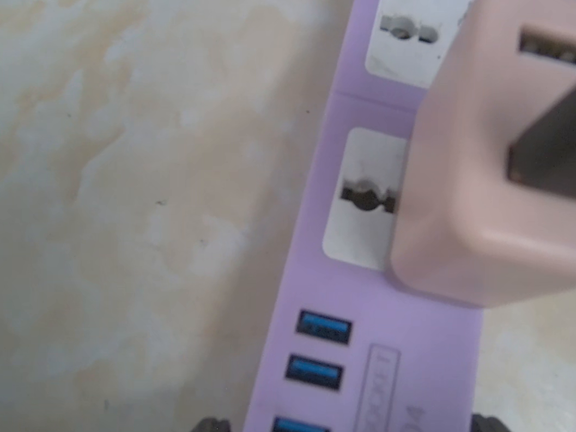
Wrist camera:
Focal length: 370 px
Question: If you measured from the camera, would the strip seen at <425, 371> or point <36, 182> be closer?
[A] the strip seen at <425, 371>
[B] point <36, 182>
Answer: [A]

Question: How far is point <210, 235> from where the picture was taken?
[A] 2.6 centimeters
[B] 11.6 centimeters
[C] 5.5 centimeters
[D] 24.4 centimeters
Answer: [B]

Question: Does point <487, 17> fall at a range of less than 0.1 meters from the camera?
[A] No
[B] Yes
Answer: [B]

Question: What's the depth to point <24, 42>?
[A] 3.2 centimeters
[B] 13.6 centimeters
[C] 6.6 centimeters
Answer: [B]

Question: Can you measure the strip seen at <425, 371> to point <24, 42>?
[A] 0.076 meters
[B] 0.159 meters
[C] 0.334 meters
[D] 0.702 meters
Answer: [B]

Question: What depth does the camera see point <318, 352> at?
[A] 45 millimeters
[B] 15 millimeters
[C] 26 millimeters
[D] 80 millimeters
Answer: [D]

